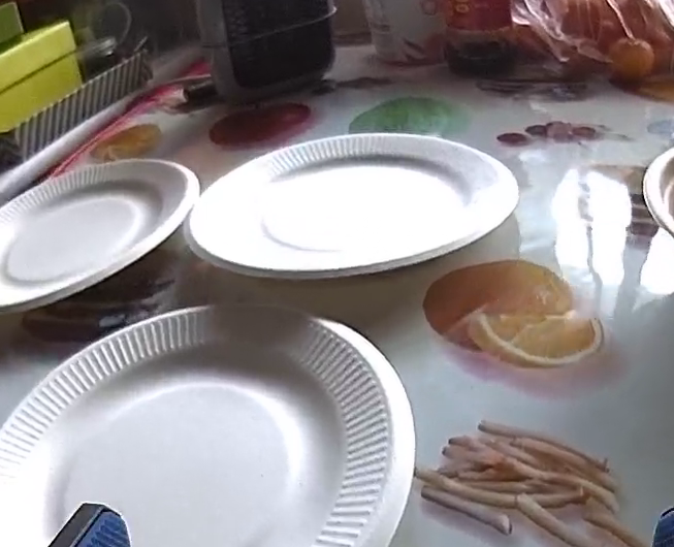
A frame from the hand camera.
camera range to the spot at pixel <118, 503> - 21.4 centimeters.
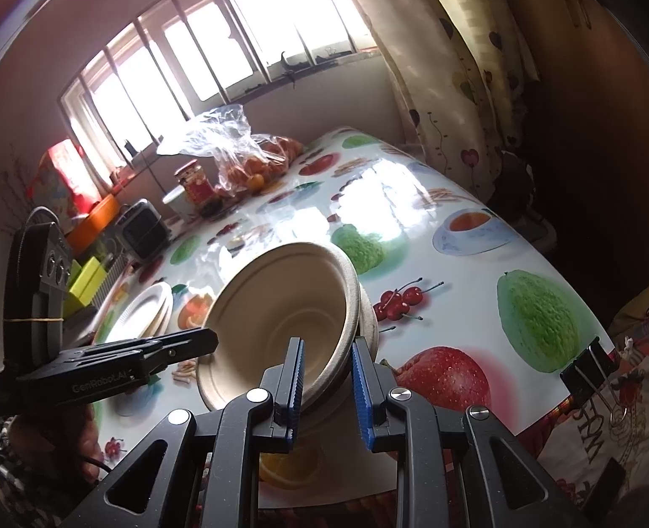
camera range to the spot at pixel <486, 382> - 13.3 centimeters.
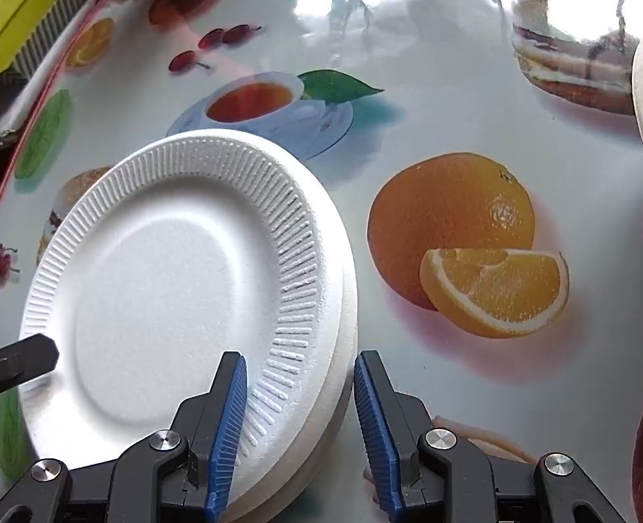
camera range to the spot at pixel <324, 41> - 19.9 centimeters.
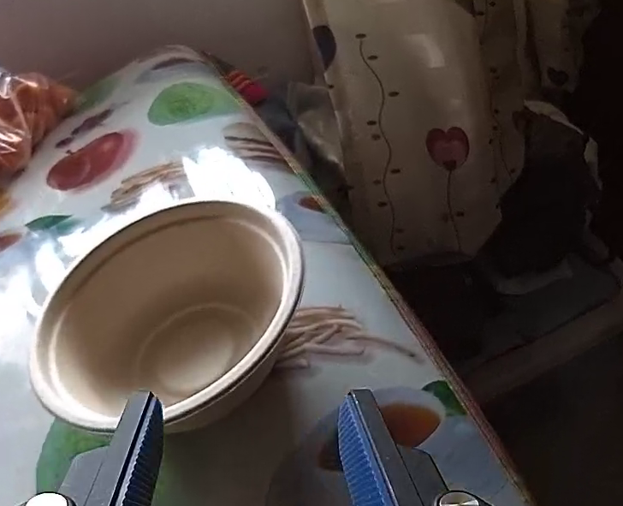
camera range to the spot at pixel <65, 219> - 38.1 centimeters.
